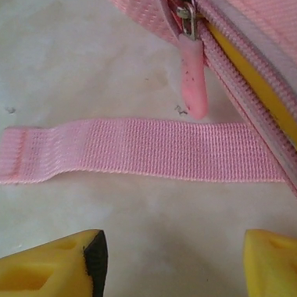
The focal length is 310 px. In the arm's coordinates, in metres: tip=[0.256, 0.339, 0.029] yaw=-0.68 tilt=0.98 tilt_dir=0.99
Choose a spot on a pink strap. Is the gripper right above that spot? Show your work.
Pink strap: pixel (133, 149)
Where the gripper would land: (181, 253)
Offset right in the image ≈ -0.018 m
Offset up in the image ≈ 0.042 m
Image right, in the arm's axes = (cos(yaw), sin(yaw)) = (cos(-0.68), sin(-0.68)) = (0.778, -0.629)
Image up, in the arm's axes = (-sin(yaw), cos(yaw)) = (0.629, 0.778)
Move = offset right × image right + offset up × image up = -0.018 × (0.778, -0.629) + 0.042 × (0.629, 0.778) = (0.012, 0.044) m
Goal = tip + move = (0.256, 0.339) + (0.012, 0.044) = (0.268, 0.383) m
Length of the move = √(0.012² + 0.044²) = 0.046 m
Lined up (within 0.02 m)? 0.046 ≥ 0.02, so no
